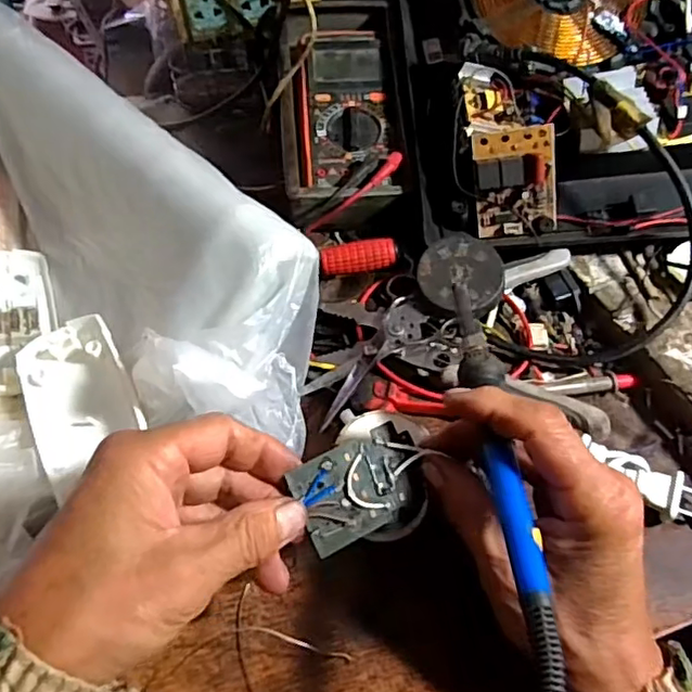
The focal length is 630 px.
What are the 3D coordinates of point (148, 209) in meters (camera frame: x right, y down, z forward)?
(-0.113, -0.079, 0.364)

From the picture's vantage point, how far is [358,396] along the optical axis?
39.7cm

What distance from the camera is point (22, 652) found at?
0.222m

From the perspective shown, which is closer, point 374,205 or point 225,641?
point 225,641

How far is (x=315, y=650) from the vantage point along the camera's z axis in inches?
12.42

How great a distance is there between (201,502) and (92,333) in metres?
0.138

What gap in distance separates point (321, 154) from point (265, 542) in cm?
32.9

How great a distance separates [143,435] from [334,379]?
0.149 m

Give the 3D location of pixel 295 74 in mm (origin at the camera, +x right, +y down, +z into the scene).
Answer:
(-41, -224, 507)

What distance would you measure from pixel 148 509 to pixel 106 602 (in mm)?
36

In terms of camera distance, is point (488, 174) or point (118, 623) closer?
point (118, 623)

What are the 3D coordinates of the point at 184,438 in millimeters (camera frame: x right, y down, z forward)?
(-68, 39, 275)

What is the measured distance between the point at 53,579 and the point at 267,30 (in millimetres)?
494

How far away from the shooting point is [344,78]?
0.527 metres

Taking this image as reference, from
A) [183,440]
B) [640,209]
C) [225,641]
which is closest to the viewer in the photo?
[183,440]

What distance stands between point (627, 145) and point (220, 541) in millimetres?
369

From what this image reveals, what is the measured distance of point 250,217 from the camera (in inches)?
13.34

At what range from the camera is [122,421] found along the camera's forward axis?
1.146 feet

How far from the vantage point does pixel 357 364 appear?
0.392 meters

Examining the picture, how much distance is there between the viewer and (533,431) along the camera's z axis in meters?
0.263

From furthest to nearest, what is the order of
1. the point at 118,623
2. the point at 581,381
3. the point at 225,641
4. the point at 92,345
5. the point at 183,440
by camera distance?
the point at 581,381, the point at 92,345, the point at 225,641, the point at 183,440, the point at 118,623

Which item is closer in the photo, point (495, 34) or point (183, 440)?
point (183, 440)

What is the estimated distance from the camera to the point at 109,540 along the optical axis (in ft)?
0.801
